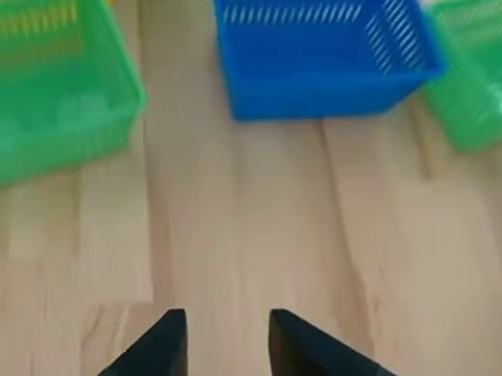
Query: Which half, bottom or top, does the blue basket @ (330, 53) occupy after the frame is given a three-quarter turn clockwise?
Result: top
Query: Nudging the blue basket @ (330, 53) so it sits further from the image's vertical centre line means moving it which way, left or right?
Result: right
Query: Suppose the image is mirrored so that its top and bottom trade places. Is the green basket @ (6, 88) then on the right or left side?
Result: left
